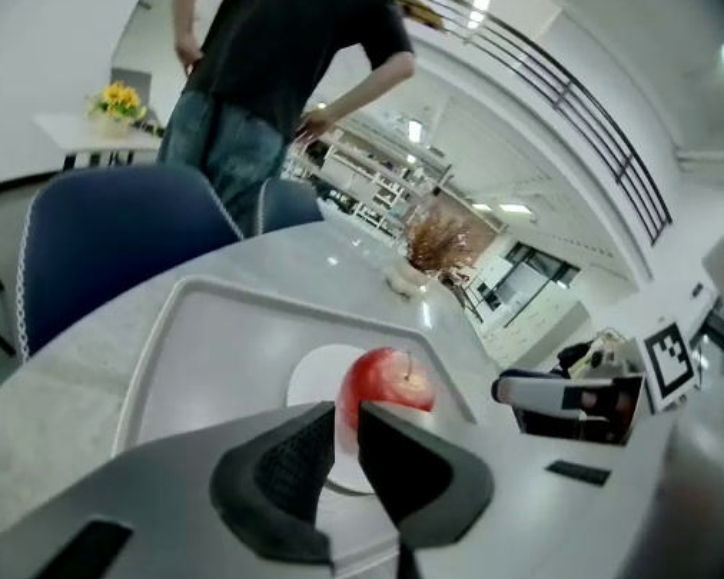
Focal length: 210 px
- pixel <241, 323> depth (from camera): 0.211 meters.
- pixel <335, 110> to pixel <358, 183> straight line: 1.852 meters.
- pixel <314, 343>/pixel <358, 183> farther from lens: Pixel <358, 183>.
- more remote of pixel <543, 299> and pixel <335, 110>: Pixel <543, 299>.
- farther from camera (pixel <507, 252> vs pixel <276, 126>): Pixel <507, 252>.
- real distance pixel <543, 299> to pixel <507, 252>: 2.294 meters.
